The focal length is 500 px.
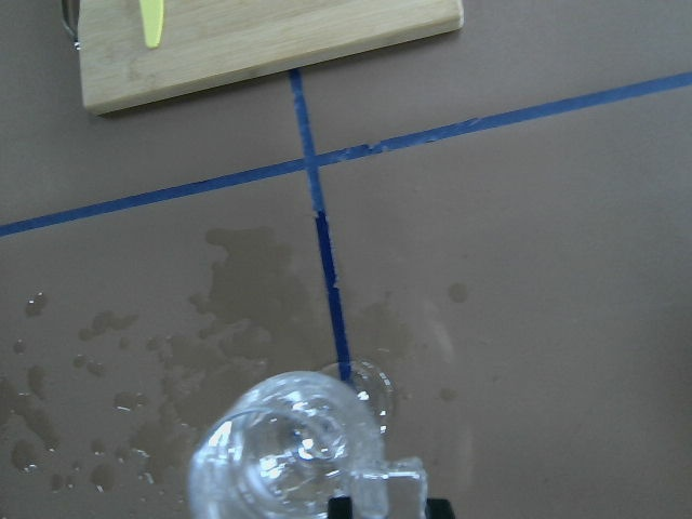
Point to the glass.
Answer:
[285, 465]

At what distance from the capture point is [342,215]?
0.400 m

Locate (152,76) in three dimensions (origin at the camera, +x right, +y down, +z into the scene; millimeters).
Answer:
(-165, -155, 425)

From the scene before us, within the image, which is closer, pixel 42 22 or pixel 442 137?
pixel 442 137

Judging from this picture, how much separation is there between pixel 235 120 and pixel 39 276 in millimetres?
221

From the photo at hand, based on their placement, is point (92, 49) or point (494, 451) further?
point (92, 49)

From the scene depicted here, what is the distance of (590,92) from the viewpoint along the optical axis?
0.379 metres

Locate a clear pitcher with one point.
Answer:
(389, 476)

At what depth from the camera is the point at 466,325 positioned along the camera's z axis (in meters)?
0.373

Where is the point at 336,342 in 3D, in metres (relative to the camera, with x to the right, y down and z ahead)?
(-0.008, 0.065, 0.388)

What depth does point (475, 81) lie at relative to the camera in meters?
0.395

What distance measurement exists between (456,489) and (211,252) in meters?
0.263

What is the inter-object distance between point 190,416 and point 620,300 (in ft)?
1.107

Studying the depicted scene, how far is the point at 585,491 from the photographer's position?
346 millimetres

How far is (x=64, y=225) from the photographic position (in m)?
0.441

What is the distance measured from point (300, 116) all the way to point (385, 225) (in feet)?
0.387

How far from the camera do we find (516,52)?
1.287ft

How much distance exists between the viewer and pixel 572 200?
37.1 cm

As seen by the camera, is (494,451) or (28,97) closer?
(494,451)
